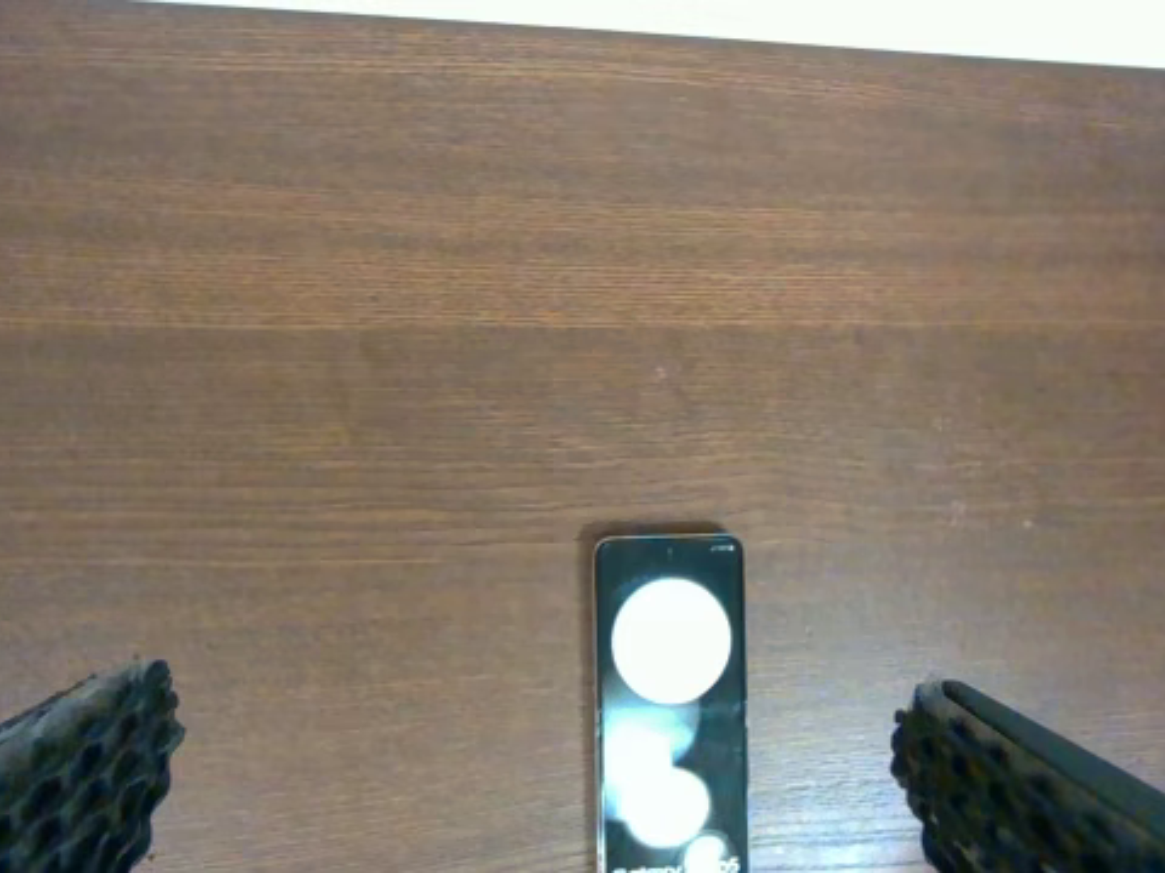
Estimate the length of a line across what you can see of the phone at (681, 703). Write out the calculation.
Actual span ≈ 6.9 cm
Opposite edges: (598, 705), (743, 702)
Apparent span = √((743 − 598)² + (705 − 702)²) = 145 px
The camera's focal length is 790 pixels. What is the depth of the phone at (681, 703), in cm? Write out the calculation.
Distance from the camera = focal length × actual span ÷ apparent span = 790 × 6.9 ÷ 145 = 37.6 cm
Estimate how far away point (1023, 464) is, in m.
0.408
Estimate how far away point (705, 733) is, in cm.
36.3
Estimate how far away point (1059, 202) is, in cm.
42.4
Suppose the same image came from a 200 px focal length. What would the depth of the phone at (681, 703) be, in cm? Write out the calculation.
Distance from the camera = focal length × actual span ÷ apparent span = 200 × 6.9 ÷ 145 = 9.5 cm
